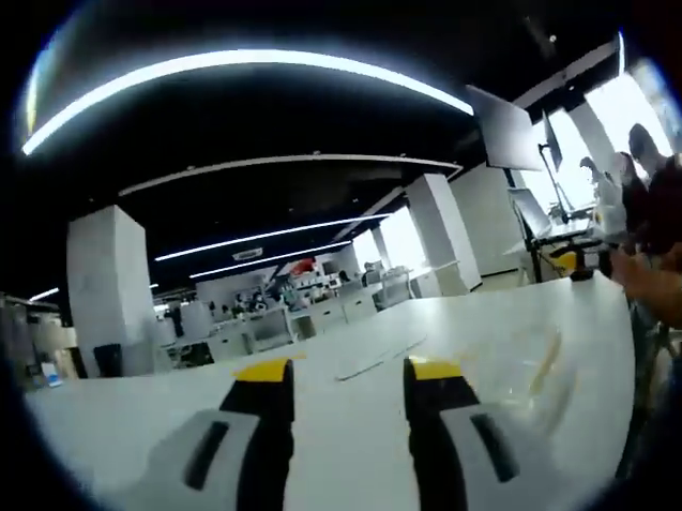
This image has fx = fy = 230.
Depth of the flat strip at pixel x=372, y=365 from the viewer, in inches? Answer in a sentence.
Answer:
The camera sees the flat strip at pixel x=372, y=365 at a depth of 20.7 inches.
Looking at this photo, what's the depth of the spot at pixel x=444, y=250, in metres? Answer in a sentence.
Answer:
Looking through the camera, the spot at pixel x=444, y=250 is about 4.179 metres away.
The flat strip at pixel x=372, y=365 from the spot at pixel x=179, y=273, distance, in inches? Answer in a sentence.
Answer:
Going straight from the flat strip at pixel x=372, y=365 to the spot at pixel x=179, y=273 covers 230.1 inches.
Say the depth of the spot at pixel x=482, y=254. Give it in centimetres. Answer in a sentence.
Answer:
From the lens, the spot at pixel x=482, y=254 is about 422.9 centimetres away.
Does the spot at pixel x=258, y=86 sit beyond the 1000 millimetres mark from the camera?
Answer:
yes
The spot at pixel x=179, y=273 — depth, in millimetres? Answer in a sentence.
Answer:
The spot at pixel x=179, y=273 appears at a camera distance of 4624 millimetres.
